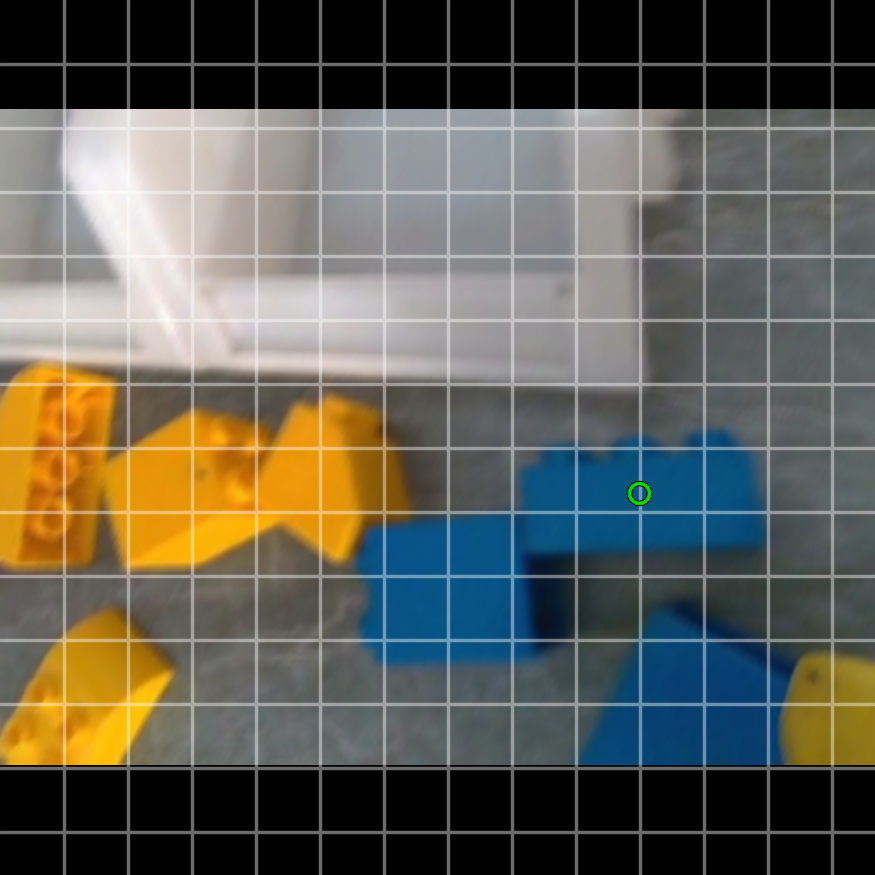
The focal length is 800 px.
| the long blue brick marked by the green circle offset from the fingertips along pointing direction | 7.1 centimetres |
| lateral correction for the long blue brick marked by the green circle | right |
